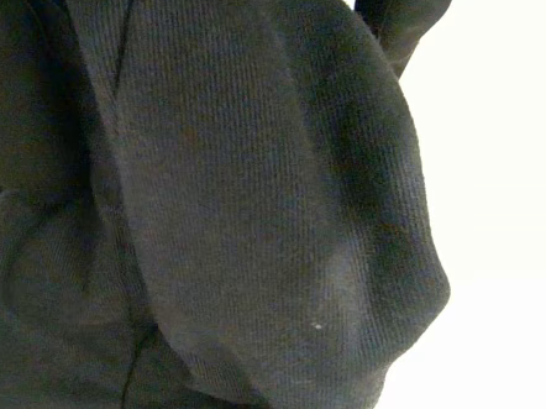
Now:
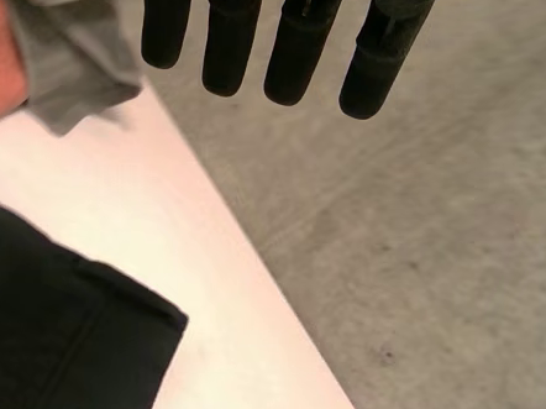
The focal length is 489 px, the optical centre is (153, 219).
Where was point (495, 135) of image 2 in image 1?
out of view
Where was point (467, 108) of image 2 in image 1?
out of view
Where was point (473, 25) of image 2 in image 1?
out of view
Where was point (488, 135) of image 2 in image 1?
out of view
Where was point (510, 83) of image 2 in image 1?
out of view
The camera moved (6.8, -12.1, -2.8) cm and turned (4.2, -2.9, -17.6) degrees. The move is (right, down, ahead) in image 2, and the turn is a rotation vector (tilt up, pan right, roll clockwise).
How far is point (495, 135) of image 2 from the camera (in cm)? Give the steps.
Same point in image 1: out of view, so can't triangulate
Estimated depth ≈ 55.7 cm
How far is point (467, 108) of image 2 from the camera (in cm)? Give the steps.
Same point in image 1: out of view, so can't triangulate
Estimated depth ≈ 57.7 cm
